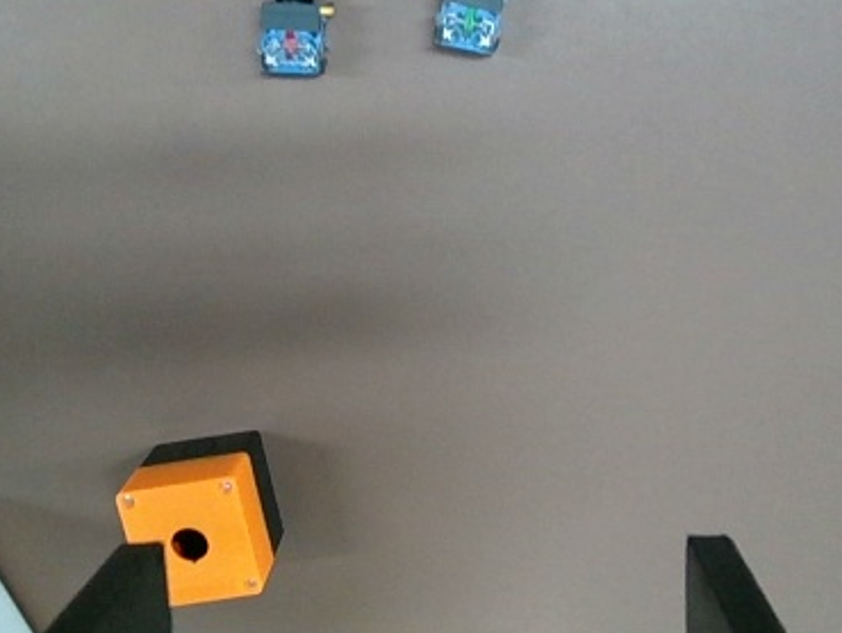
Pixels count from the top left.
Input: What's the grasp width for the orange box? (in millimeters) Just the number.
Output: 91
